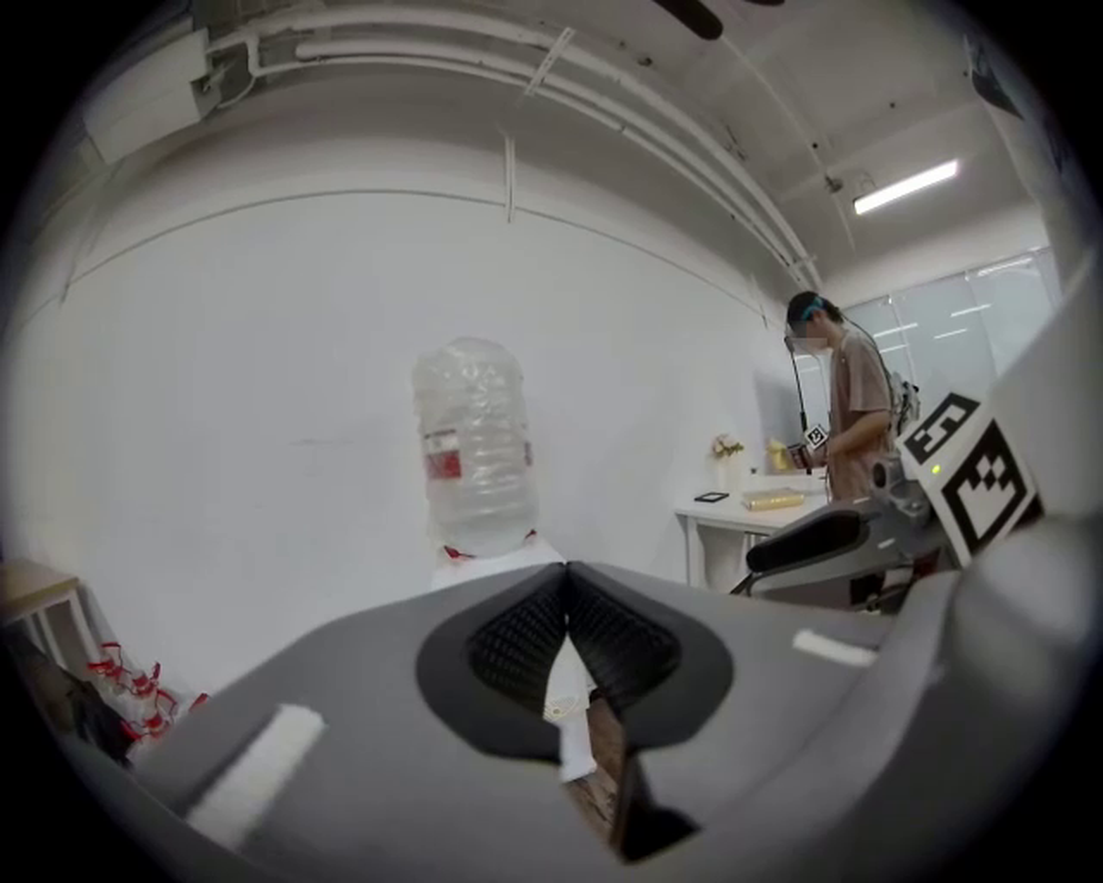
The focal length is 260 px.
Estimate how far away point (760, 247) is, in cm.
209.5
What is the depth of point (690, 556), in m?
1.08
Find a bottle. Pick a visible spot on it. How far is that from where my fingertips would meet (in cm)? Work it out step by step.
Where the fingertips would meet: pixel (573, 559), depth ≈ 11.0 cm
Bottle: pixel (471, 445), depth ≈ 51.4 cm
Forward = object depth − fingertip depth = 51.4 − 11.0 = 40.4 cm
Right of the fingertips ≈ -17.9 cm
Down from the fingertips ≈ -4.1 cm
Straight-line distance = √(forward² + right² + down²) = √(40.4² + (-17.9)² + (-4.1)²) = 44.4 cm
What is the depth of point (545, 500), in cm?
83.7
